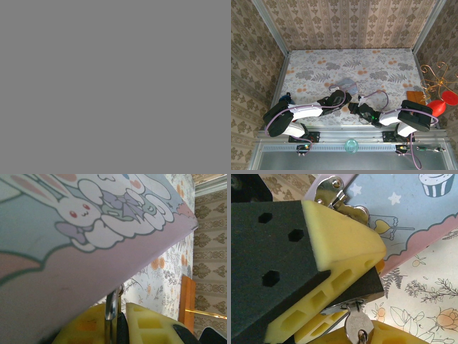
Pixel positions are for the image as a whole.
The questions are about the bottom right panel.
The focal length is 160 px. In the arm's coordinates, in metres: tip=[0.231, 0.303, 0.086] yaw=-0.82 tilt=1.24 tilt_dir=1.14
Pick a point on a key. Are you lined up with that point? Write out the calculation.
Key: at (358, 321)
Going straight down, the gripper lands at: (364, 330)
Offset right in the image ≈ 0.014 m, ignoring height (the point only appears left of the landing spot because of the viewpoint)
Offset up in the image ≈ -0.002 m
Image right, in the arm's axes = (cos(yaw), sin(yaw)) = (cos(-0.82), sin(-0.82)) = (0.682, -0.731)
Image up, in the arm's axes = (-sin(yaw), cos(yaw)) = (0.731, 0.682)
Move = offset right · image right + offset up · image up = 0.014 · (0.682, -0.731) + (-0.002) · (0.731, 0.682) = (0.008, -0.012) m
New position = tip + move = (0.231, 0.303) + (0.008, -0.012) = (0.239, 0.291) m
Length of the move = √(0.008² + (-0.012)²) = 0.014 m
Lined up (within 0.02 m)? 0.014 < 0.02, so yes
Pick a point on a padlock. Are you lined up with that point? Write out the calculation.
Padlock: at (363, 288)
Going straight down, the gripper lands at: (364, 330)
Offset right in the image ≈ 0.024 m
Offset up in the image ≈ 0.009 m
Image right, in the arm's axes = (cos(yaw), sin(yaw)) = (cos(-0.82), sin(-0.82)) = (0.682, -0.731)
Image up, in the arm's axes = (-sin(yaw), cos(yaw)) = (0.731, 0.682)
Move = offset right · image right + offset up · image up = 0.024 · (0.682, -0.731) + 0.009 · (0.731, 0.682) = (0.023, -0.011) m
New position = tip + move = (0.231, 0.303) + (0.023, -0.011) = (0.254, 0.292) m
Length of the move = √(0.023² + (-0.011)²) = 0.025 m
Lined up (within 0.02 m)? 0.025 ≥ 0.02, so no
